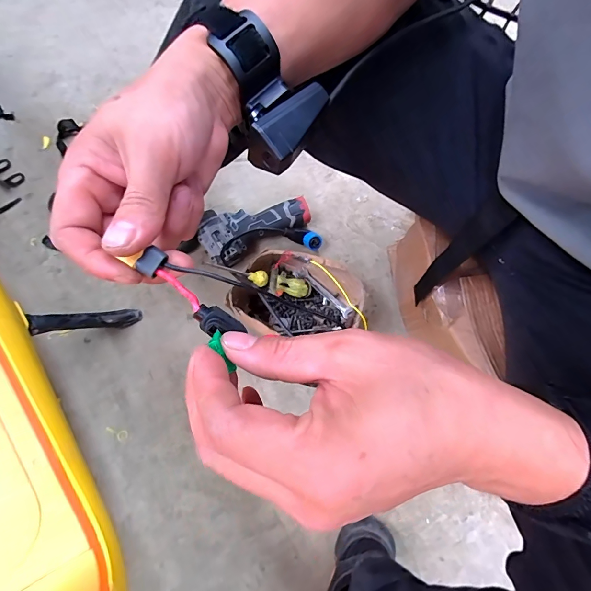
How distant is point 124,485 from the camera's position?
58.7cm

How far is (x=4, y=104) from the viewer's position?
0.761 meters

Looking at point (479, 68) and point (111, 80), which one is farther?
point (111, 80)

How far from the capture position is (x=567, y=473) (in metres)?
0.139

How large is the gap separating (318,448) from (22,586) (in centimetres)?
41.5

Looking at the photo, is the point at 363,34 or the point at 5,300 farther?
the point at 5,300

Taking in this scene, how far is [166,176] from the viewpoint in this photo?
18.5cm

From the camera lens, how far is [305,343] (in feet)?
0.512

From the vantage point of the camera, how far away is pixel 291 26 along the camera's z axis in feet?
0.751

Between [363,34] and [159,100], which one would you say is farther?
[363,34]

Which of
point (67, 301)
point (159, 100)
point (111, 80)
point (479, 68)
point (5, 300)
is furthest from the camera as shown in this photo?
point (111, 80)

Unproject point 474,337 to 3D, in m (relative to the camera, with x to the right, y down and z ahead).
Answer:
(0.230, 0.054, 0.455)

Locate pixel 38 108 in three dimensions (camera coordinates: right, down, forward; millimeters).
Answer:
(-556, -404, 767)

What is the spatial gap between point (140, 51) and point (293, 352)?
94.3 cm

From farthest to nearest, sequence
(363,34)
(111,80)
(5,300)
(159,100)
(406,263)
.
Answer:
(111,80) > (406,263) > (5,300) > (363,34) > (159,100)

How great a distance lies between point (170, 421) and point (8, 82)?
2.686 feet

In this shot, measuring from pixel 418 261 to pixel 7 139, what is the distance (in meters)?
0.870

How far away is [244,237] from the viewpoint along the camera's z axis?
24.87 inches

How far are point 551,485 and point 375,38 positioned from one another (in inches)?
12.18

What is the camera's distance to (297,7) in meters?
0.227

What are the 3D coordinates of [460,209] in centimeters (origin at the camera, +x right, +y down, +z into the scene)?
(17.4, -9.1, 37.3)

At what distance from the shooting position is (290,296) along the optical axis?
2.116 ft

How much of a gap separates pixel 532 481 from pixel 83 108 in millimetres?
960
